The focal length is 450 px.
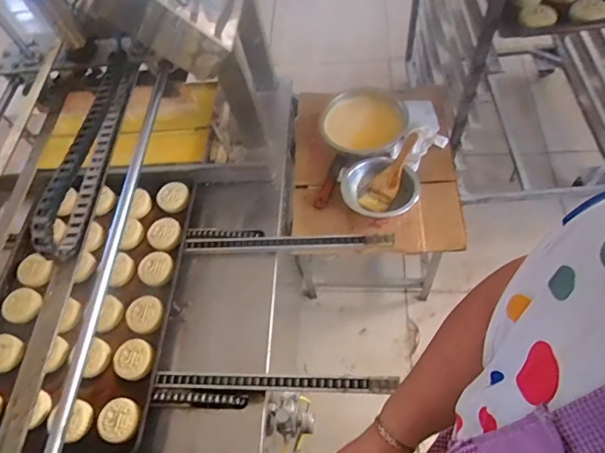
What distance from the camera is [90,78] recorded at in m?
1.013

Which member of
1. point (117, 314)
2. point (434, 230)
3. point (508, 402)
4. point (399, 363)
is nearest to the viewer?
point (508, 402)

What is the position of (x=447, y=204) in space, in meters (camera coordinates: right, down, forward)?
(0.362, -0.055, 1.116)

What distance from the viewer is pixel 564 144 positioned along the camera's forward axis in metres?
1.765

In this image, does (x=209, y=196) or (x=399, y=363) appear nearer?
(x=209, y=196)

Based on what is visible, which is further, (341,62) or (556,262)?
(341,62)

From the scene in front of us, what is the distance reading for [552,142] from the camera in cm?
177.7

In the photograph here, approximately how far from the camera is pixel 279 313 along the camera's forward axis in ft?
5.094

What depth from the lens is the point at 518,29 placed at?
0.969 m

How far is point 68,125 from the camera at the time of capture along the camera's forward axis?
1.077 meters

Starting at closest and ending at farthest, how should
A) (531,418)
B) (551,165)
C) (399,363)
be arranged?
(531,418)
(399,363)
(551,165)

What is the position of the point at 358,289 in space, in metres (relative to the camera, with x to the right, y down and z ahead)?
(0.197, 0.219, 1.558)

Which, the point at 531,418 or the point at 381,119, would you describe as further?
the point at 381,119

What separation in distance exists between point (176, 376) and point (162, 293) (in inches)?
6.89

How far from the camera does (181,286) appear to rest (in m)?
0.971

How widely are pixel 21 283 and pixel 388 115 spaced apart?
100.8cm

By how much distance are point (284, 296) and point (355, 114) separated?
68.4cm

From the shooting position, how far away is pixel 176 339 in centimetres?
90.3

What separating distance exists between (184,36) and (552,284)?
1.029m

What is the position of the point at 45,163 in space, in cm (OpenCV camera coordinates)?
(-62.7, -15.3, 108.8)

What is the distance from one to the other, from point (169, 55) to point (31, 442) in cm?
87.4

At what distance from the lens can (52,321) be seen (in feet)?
2.291

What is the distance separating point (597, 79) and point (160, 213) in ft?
5.286
